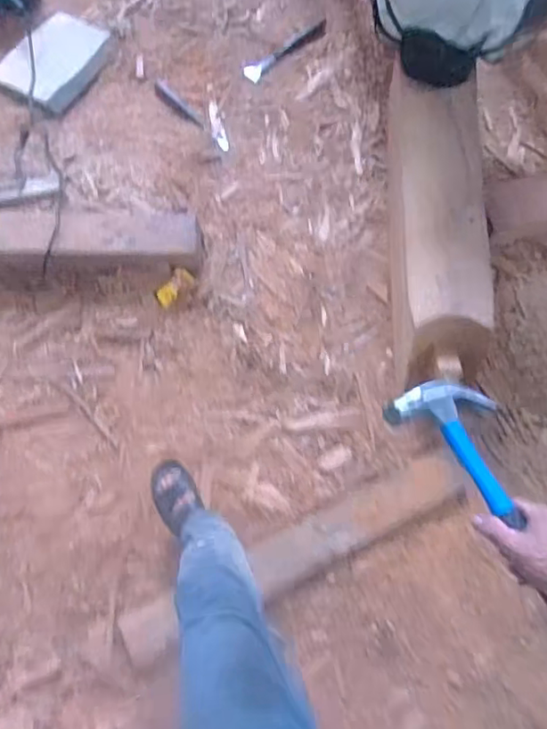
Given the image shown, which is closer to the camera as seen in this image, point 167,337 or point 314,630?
point 314,630

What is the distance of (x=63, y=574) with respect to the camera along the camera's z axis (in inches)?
51.55

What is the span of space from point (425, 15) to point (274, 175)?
574mm

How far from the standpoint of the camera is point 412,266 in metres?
1.32

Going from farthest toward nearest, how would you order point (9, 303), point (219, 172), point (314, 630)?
point (219, 172), point (9, 303), point (314, 630)

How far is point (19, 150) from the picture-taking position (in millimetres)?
1749

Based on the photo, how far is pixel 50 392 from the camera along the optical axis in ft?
4.76

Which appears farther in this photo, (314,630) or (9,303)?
(9,303)

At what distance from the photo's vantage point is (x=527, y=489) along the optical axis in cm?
132.4

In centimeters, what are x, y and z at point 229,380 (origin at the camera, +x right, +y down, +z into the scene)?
(-11.5, 4.1, 146.2)

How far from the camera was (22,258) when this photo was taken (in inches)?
59.68

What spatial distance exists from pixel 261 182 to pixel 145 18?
790 millimetres

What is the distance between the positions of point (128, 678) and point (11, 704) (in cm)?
25.3

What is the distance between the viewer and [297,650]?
123.7 centimetres

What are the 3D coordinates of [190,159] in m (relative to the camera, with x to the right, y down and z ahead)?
(-0.257, -0.631, 1.731)

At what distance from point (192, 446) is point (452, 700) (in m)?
0.81

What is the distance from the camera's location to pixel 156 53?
1877mm

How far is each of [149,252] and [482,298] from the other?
859 mm

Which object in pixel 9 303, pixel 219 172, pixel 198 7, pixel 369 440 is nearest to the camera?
pixel 369 440

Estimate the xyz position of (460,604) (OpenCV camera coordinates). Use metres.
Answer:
(0.428, 0.550, 1.285)

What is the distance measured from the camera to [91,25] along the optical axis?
1.92 m

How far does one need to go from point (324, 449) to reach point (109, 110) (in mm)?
1290
